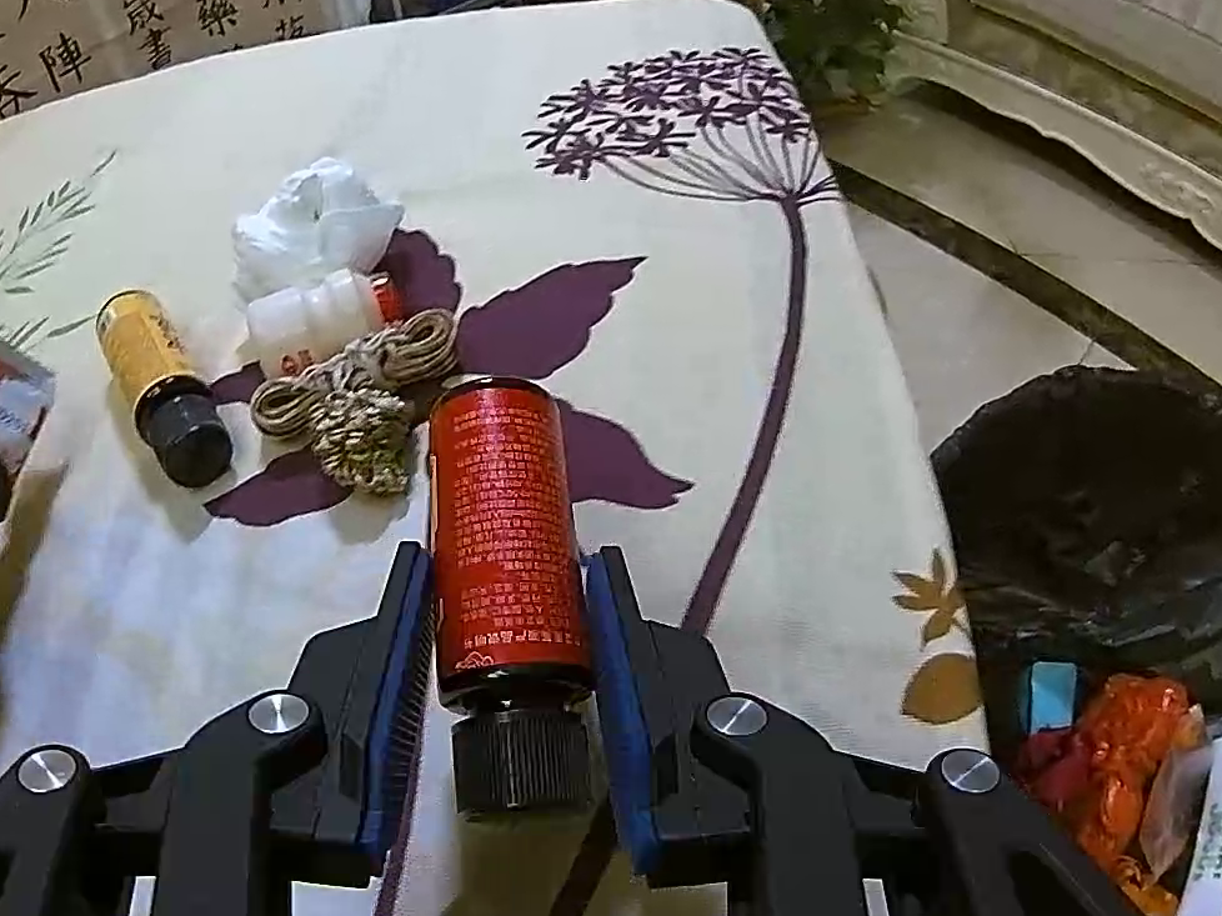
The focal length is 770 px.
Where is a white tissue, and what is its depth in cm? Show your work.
Position in the image: (325, 219)
Edges: (234, 242), (389, 203)
Size in the image = √((389 − 234)² + (242 − 203)²) = 160 px
Real size ≈ 4.6 cm
Distance = focal length × real size ÷ size in the image = 770 × 4.6 ÷ 160 = 22.1 cm
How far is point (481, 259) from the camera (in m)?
0.23
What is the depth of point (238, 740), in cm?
7.0
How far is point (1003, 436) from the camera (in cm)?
25.5
